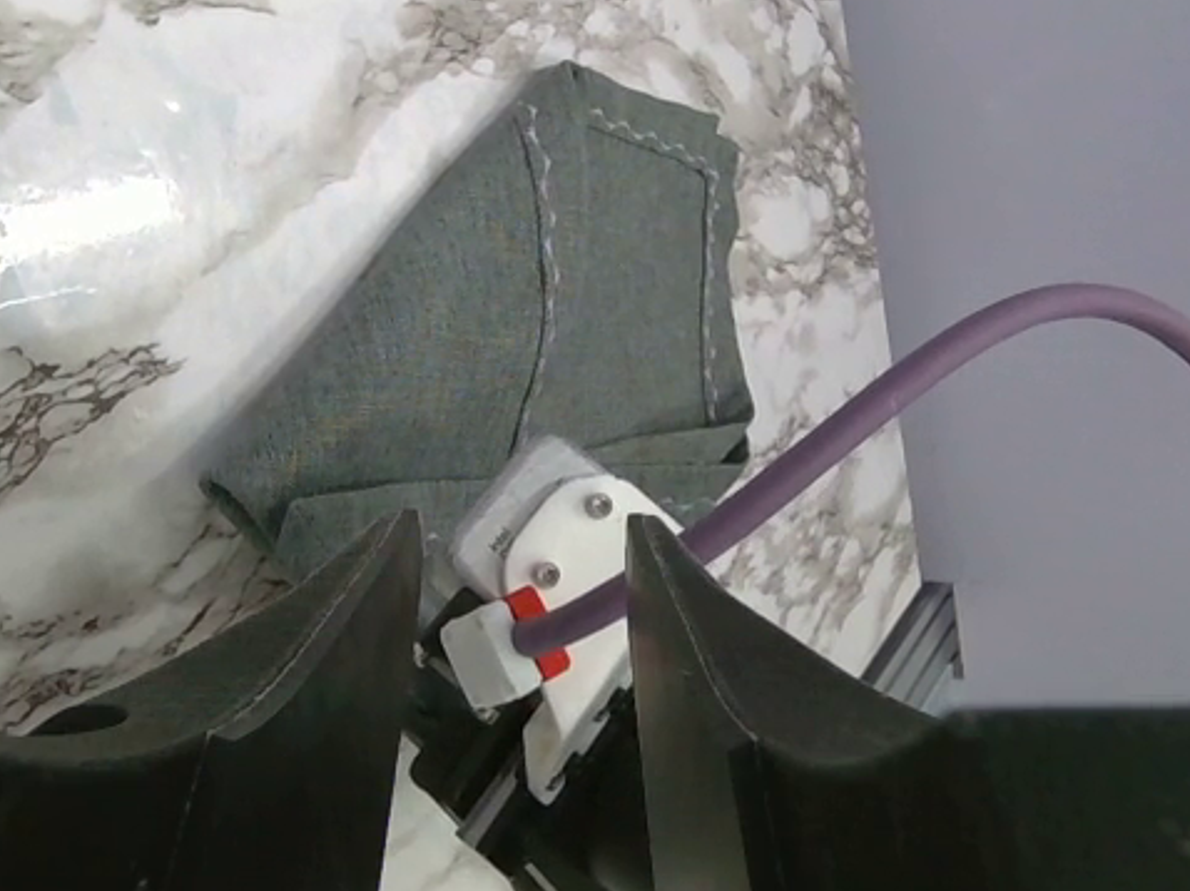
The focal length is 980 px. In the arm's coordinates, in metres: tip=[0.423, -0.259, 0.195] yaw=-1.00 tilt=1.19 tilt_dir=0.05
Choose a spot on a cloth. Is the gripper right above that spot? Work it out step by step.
Cloth: pixel (546, 299)
Going straight down, the gripper lands at: (30, 509)
Error right in the picture: about 0.189 m
Error up in the picture: about 0.080 m
Picture right, in the arm's axes = (cos(yaw), sin(yaw)) = (cos(-1.00), sin(-1.00)) = (0.540, -0.841)
Picture up, in the arm's axes = (-sin(yaw), cos(yaw)) = (0.841, 0.540)
Move = error right * picture right + error up * picture up = 0.189 * (0.540, -0.841) + 0.080 * (0.841, 0.540) = (0.169, -0.116) m
Goal = tip + move = (0.423, -0.259) + (0.169, -0.116) = (0.592, -0.375) m
Length of the move = sqrt(0.169^2 + (-0.116)^2) = 0.205 m
Lined up (within 0.02 m)? 0.205 >= 0.02, so no
